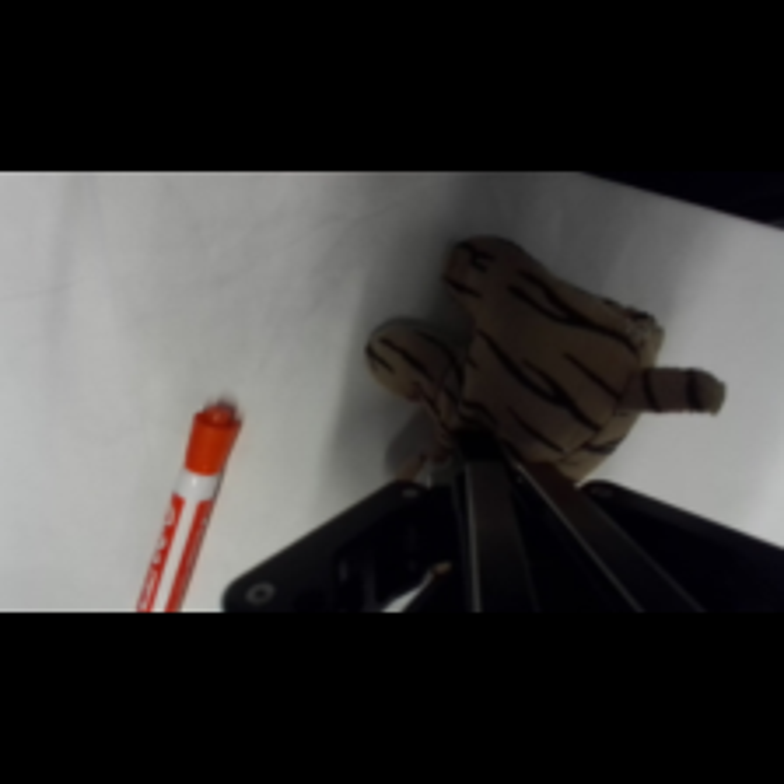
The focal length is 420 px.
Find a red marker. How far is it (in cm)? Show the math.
Pixel: (190, 509)
Edge pixels: (170, 502), (210, 515)
Span in pixels = √((210 − 170)² + (515 − 502)²) = 42 px
Physical span ≈ 1.8 cm
Depth = focal length × physical span / span in pixels = 420 × 1.8 / 42 = 18.0 cm
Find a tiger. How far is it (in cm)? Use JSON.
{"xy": [526, 358], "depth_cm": 14.6}
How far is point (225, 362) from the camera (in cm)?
18.6
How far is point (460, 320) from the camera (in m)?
0.183
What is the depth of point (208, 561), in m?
0.208
